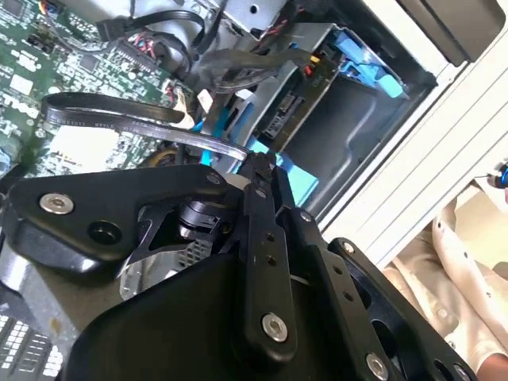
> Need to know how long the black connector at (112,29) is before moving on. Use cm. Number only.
2.1
